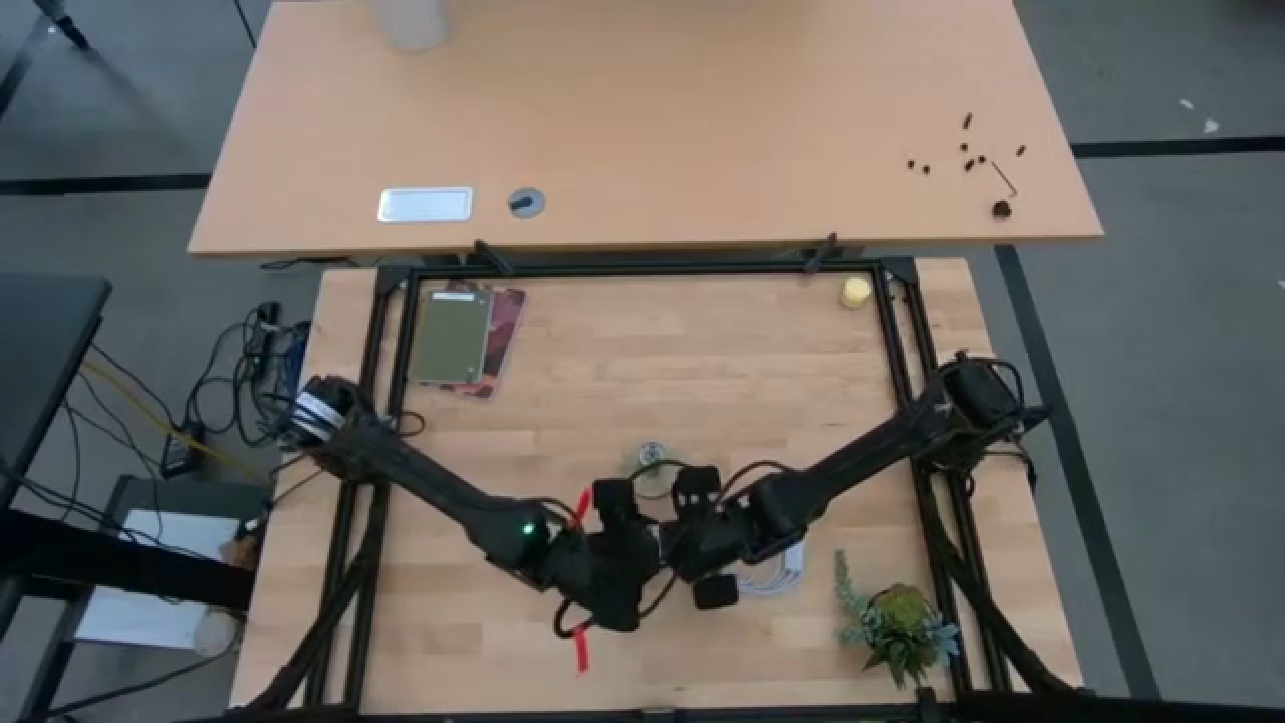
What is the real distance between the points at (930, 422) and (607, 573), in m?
0.37
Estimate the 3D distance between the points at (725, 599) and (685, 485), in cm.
15.6
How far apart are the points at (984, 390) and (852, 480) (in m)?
0.17
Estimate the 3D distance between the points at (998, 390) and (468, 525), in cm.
57.3
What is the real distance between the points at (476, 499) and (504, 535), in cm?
4.8
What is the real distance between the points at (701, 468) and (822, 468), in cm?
21.8
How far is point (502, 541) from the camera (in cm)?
67.2
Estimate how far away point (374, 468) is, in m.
0.64
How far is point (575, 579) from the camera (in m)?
0.66
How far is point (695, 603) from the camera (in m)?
0.84
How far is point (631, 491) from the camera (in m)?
0.81
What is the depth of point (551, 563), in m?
0.69
